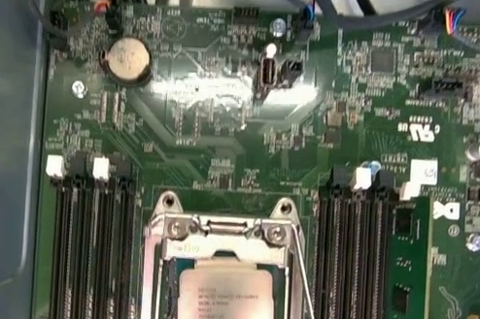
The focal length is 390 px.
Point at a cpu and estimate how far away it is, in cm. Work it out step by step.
Position in the image: (225, 306)
Edge pixels: (178, 304), (273, 308)
Apparent size = √((273 − 178)² + (308 − 304)²) = 95 px
Actual size ≈ 4.4 cm
Depth = focal length × actual size / apparent size = 390 × 4.4 / 95 = 18.1 cm
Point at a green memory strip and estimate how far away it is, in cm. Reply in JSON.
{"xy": [408, 303], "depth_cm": 16.3}
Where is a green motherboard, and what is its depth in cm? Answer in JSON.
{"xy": [201, 108], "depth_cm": 18.8}
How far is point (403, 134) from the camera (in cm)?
18.8
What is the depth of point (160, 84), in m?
0.189
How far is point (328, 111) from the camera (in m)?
0.186
